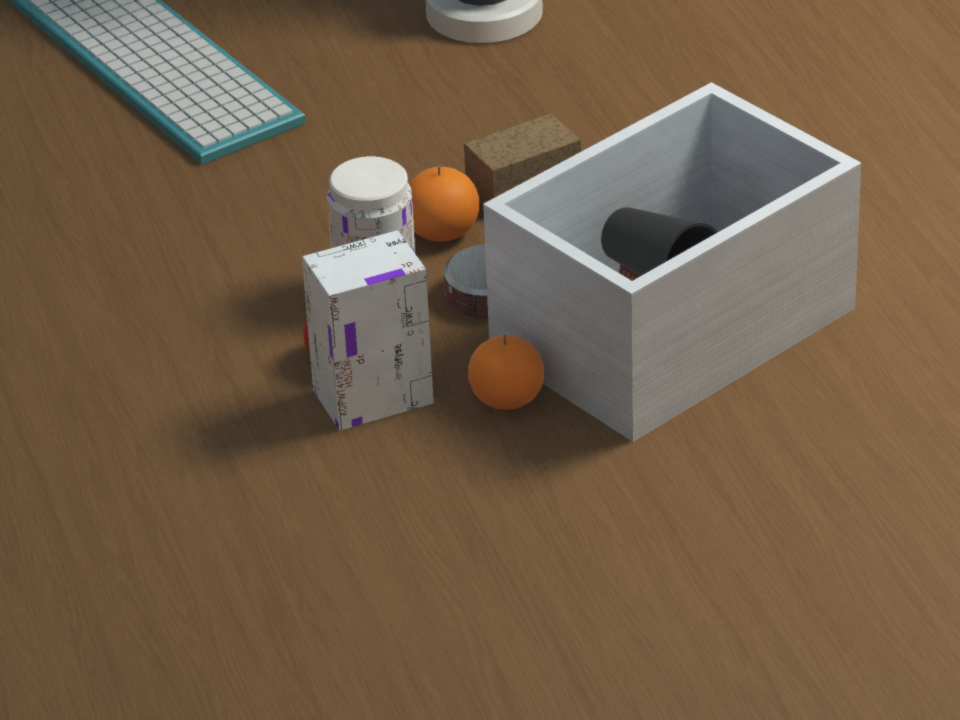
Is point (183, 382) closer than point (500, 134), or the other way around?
point (183, 382)

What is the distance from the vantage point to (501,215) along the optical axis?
3.013 meters

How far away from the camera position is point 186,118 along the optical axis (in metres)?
3.448

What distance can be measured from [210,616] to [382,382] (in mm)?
314

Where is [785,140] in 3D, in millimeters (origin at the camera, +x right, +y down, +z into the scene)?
(293, -211, 3111)

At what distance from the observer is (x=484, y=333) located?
3151 millimetres

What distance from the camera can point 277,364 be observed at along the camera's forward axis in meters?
3.123

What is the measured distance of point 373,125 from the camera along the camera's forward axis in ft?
11.334

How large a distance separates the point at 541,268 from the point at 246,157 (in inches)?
20.82

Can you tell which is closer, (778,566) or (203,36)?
(778,566)

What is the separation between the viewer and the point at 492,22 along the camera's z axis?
355.8 centimetres

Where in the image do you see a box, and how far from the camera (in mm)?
[368,329], 2983 mm

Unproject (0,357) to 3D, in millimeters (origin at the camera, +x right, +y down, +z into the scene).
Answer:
(-466, -2, 3148)

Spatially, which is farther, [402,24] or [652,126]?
[402,24]

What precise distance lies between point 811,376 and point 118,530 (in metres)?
0.673

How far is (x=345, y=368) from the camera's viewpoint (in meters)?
2.997

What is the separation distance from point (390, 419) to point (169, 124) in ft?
1.831

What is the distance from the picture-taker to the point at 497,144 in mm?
3307
